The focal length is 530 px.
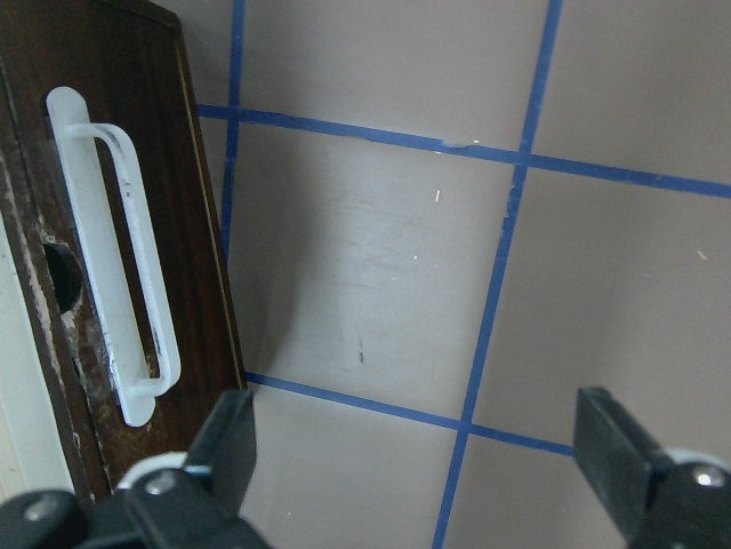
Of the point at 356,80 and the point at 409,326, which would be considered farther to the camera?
the point at 409,326

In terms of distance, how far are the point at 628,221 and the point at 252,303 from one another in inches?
12.50

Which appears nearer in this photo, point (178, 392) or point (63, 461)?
point (63, 461)

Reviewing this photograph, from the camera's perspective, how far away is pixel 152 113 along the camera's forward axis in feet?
1.253

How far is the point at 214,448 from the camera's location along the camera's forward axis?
11.1 cm

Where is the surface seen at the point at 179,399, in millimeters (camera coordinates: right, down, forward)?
(-142, 92, 389)

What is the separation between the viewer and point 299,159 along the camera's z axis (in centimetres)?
43.8

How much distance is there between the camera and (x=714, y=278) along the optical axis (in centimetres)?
40.6

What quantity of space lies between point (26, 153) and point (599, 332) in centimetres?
40.7

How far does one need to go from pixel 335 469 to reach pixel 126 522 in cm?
43.9

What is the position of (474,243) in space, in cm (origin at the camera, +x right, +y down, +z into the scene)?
(8.1, -2.4, 43.1)

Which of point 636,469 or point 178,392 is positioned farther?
point 178,392

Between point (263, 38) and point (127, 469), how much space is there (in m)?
0.325

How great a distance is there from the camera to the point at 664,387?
1.423 feet

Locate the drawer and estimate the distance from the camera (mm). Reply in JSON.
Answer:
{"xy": [161, 103], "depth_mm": 395}

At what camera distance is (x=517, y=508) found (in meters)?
0.484

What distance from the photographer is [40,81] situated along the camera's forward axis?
0.926ft

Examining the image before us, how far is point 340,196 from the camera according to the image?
0.440 m
